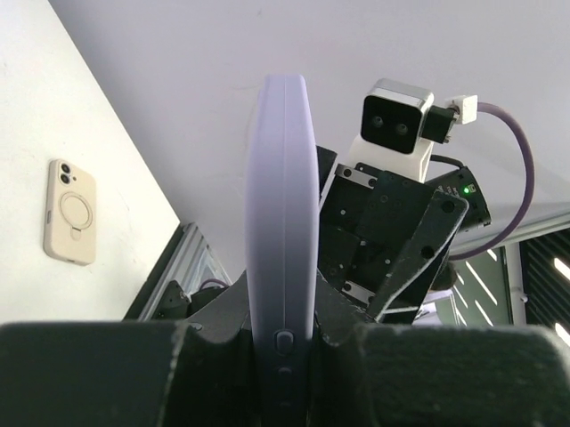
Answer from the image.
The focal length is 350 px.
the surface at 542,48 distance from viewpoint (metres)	0.656
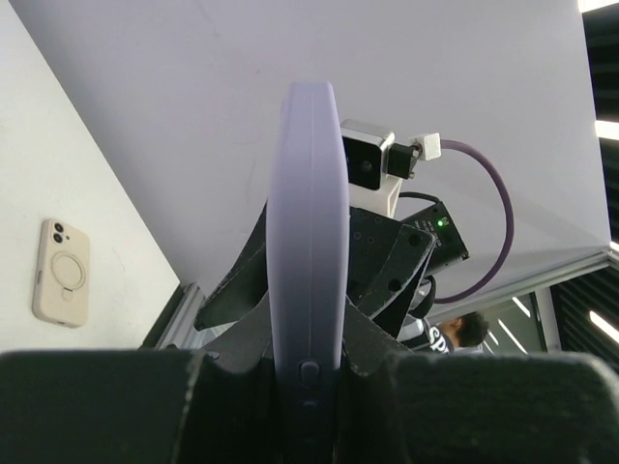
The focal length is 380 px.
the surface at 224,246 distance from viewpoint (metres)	0.854
